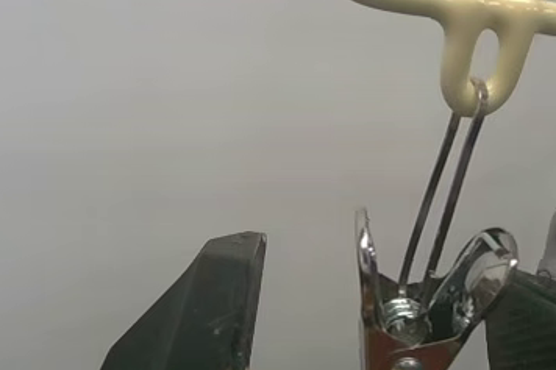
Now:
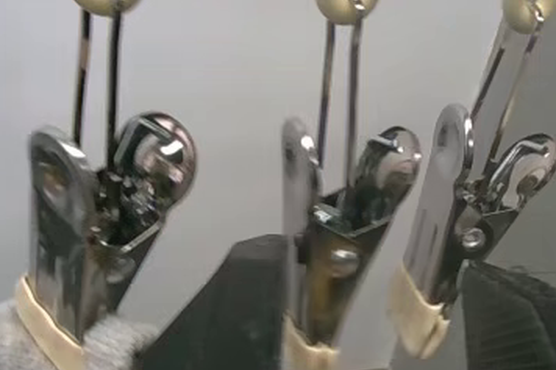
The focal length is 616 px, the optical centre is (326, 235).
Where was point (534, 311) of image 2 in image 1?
on the gripper
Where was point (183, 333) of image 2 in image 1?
on the gripper
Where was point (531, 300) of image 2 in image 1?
on the gripper
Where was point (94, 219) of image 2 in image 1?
moved
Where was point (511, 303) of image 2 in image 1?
on the gripper
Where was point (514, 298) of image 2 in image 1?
on the gripper
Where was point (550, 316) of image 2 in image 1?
on the gripper
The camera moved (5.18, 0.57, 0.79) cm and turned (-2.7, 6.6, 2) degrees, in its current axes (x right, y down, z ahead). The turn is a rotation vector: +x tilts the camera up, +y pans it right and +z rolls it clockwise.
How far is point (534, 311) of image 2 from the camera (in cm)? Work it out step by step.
Match in image 1: it moves with the camera, so can't triangulate
Depth by eye ≈ 8.0 cm
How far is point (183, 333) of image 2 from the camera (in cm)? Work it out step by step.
Match in image 1: it moves with the camera, so can't triangulate
Depth by eye ≈ 7.4 cm
